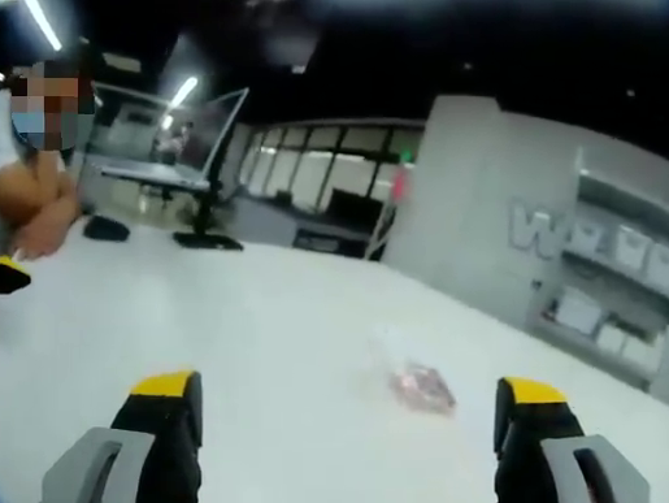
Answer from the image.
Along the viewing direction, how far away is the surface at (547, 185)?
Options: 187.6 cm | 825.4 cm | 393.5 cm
187.6 cm
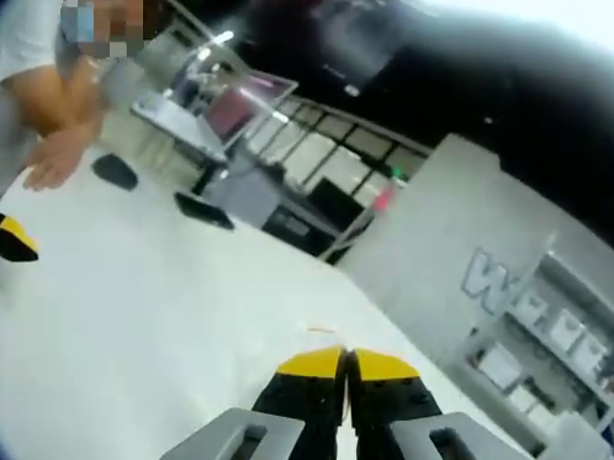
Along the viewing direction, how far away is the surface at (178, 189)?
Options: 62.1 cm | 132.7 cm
62.1 cm
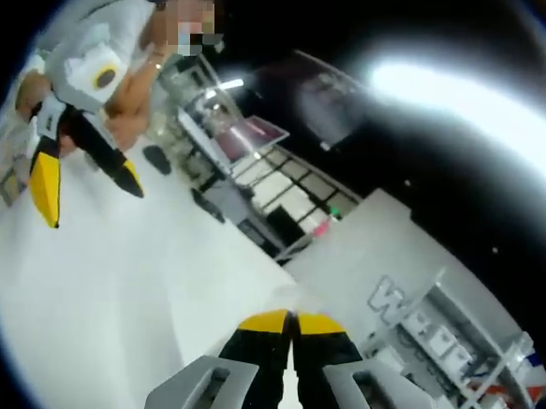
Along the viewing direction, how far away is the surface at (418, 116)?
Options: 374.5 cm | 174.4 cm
174.4 cm
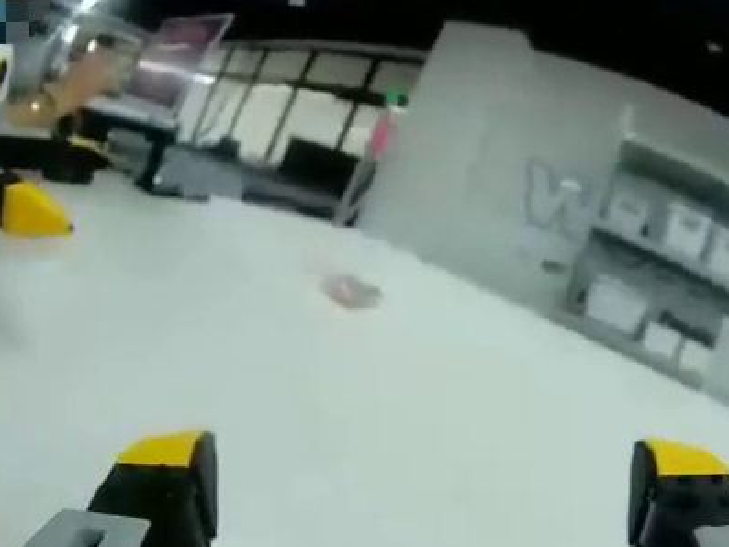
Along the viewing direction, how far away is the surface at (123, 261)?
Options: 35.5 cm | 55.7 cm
35.5 cm
